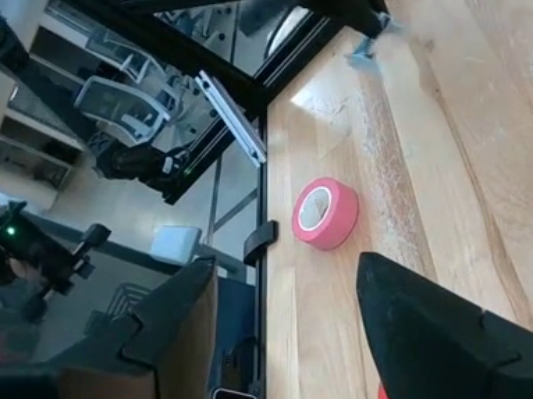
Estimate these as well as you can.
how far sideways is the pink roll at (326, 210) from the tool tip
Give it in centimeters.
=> 6.2 cm to the right
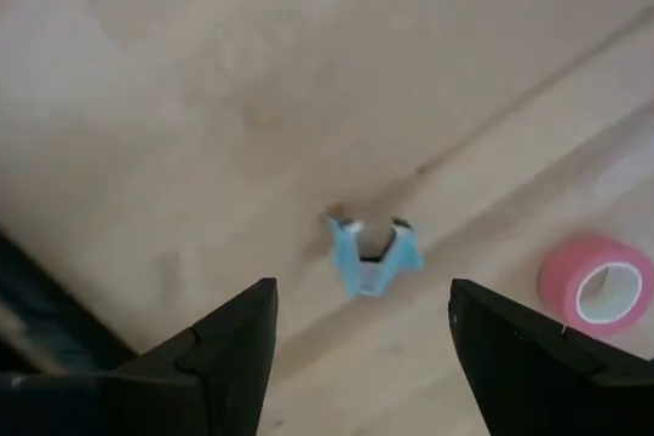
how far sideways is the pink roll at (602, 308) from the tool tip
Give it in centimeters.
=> 16.4 cm to the right
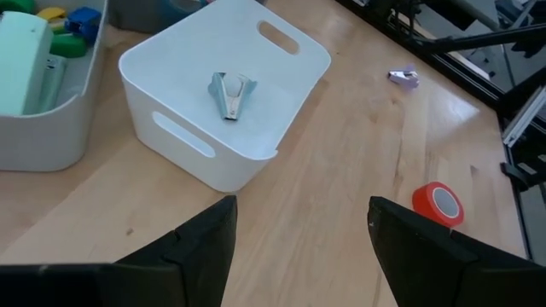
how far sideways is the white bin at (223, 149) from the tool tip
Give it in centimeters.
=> 4.9 cm to the left
